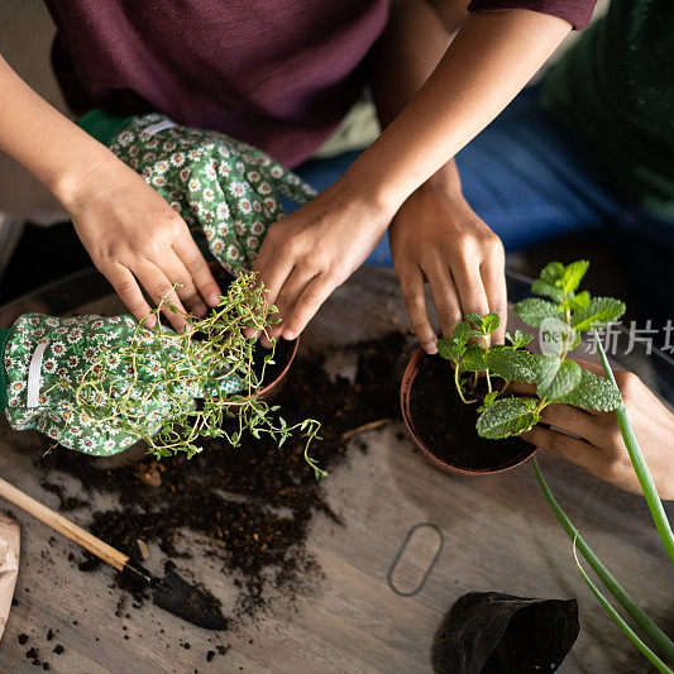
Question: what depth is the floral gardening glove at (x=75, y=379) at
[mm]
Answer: 462 millimetres

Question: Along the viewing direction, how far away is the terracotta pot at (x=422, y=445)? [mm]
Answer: 477 millimetres

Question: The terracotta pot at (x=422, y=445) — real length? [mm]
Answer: 92 millimetres

